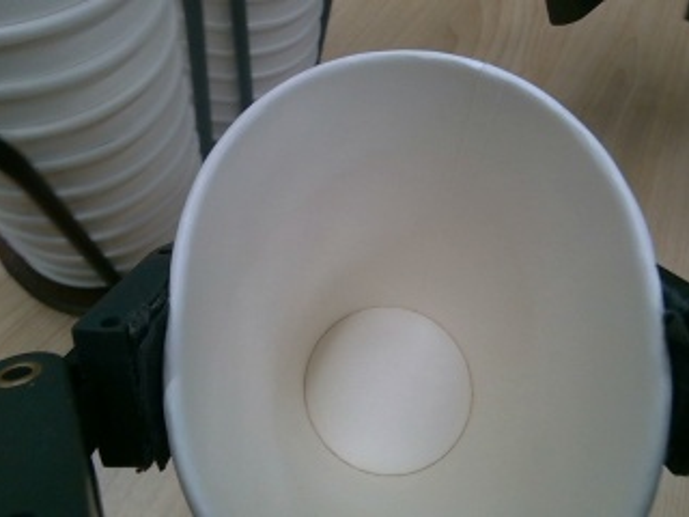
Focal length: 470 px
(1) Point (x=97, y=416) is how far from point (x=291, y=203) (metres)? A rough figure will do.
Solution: 0.05
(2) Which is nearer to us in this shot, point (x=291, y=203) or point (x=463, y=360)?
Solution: point (x=291, y=203)
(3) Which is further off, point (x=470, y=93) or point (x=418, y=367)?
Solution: point (x=418, y=367)
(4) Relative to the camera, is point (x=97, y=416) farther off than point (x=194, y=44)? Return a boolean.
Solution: False
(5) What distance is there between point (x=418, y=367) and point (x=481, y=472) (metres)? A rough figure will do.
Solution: 0.04
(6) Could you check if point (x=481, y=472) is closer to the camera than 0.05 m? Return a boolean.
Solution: False
